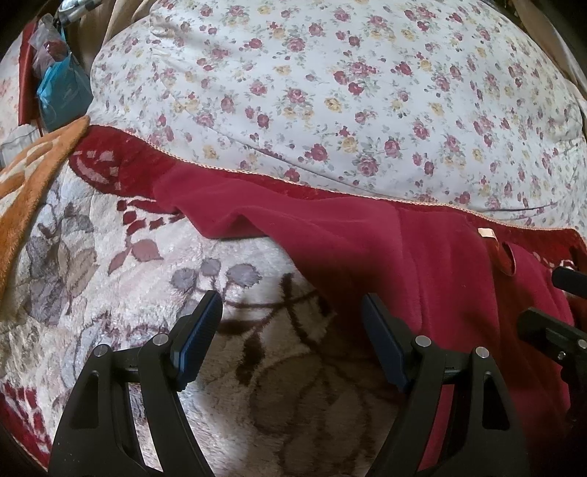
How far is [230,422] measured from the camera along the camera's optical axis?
93 millimetres

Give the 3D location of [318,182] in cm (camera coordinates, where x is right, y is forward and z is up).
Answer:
(4.1, 32.6, 8.6)

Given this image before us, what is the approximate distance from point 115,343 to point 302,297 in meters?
0.153

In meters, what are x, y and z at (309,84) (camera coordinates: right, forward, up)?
(0.029, 0.279, 0.234)

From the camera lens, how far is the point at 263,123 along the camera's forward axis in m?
0.300

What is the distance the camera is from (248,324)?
14.6 cm

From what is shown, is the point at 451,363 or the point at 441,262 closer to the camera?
the point at 451,363

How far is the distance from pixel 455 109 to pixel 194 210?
41.8 cm

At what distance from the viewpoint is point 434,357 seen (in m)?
0.061

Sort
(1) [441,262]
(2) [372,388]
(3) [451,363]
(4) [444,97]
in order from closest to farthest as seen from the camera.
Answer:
(3) [451,363]
(2) [372,388]
(1) [441,262]
(4) [444,97]

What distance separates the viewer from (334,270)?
0.125m

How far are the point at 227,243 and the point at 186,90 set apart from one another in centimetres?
30.0

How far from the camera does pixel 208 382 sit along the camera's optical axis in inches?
4.42

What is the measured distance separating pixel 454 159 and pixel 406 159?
0.297 feet

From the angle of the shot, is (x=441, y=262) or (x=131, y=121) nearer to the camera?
(x=441, y=262)

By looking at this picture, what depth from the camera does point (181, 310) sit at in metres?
0.149

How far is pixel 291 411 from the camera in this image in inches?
3.98

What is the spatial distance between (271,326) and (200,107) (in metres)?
0.343

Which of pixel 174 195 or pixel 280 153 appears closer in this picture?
pixel 174 195

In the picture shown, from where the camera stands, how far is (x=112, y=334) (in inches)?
4.96

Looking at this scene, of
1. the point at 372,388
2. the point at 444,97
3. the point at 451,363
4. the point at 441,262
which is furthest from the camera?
the point at 444,97

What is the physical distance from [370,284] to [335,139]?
9.44 inches

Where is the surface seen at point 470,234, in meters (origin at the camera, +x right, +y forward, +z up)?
(0.204, 0.198, 0.008)
